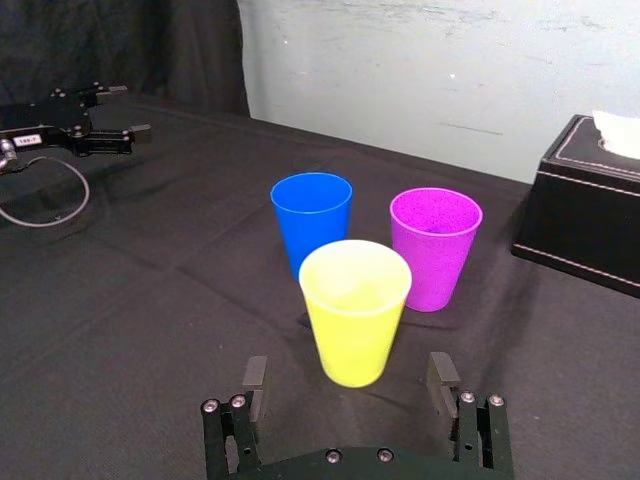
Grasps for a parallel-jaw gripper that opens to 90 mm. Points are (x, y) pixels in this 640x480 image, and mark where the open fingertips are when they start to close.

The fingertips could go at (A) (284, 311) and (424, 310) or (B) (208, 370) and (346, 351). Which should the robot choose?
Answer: A

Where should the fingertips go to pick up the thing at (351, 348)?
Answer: [[285, 307], [424, 311]]

